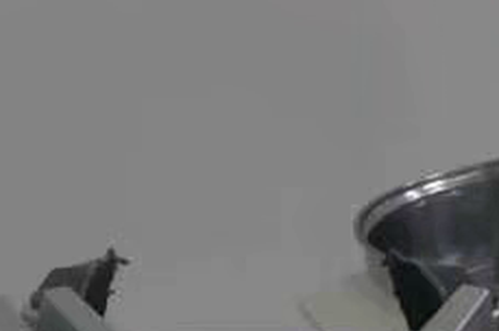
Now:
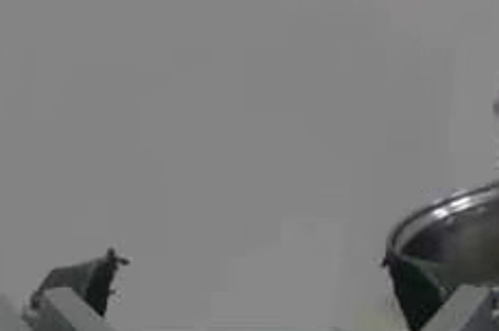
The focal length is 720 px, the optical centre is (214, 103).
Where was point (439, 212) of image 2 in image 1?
[411, 194]
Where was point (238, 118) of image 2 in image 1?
[218, 97]
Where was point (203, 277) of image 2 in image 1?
[178, 256]
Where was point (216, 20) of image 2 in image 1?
out of view
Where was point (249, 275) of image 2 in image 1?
[224, 256]
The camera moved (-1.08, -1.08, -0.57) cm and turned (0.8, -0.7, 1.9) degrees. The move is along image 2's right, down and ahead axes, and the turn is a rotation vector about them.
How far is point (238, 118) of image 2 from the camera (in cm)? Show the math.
Match in image 1: (218, 97)
Lens distortion: small
Corrected for the turn = (218, 97) rotated by (-0.8, 0.7, -1.9) degrees = (227, 107)
Disparity in x = 227 - 238 = -11 px
Pixels from centre = 227 - 214 = 13 px
Depth = (focal length · move right - pixels from centre · move ahead) / disparity = (720 · (-1.08) - 13 · (-0.57)) / (-11) = (-777.6 - (-7.41)) / (-11) = -770.19 / (-11) = 70.0 cm
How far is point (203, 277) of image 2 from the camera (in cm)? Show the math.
Match in image 1: (178, 256)
Lens distortion: small
Corrected for the turn = (178, 256) rotated by (-0.8, 0.7, -1.9) degrees = (192, 267)
Disparity in x = 192 - 203 = -11 px
Pixels from centre = 192 - 214 = -22 px
Depth = (focal length · move right - pixels from centre · move ahead) / disparity = (720 · (-1.08) - (-22) · (-0.57)) / (-11) = (-777.6 - 12.54) / (-11) = -790.14 / (-11) = 71.8 cm
